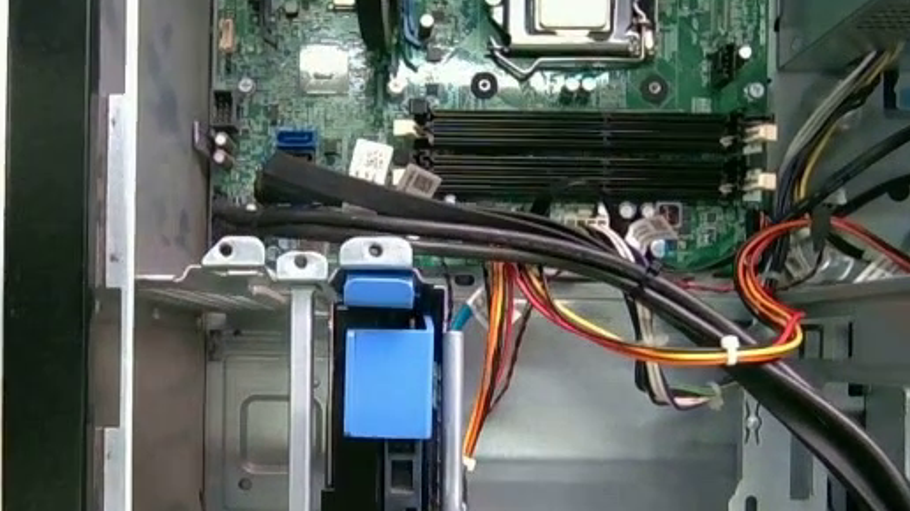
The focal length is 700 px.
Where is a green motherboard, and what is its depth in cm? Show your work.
Position in the image: (293, 60)
Edges: (214, 62), (769, 62)
Size in the image = 769 - 214 = 555 px
Physical size ~ 24.9 cm
Depth = focal length * physical size / size in the image = 700 * 24.9 / 555 = 31.4 cm
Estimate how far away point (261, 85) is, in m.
0.312
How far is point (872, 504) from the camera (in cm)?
20.0
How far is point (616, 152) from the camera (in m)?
0.304
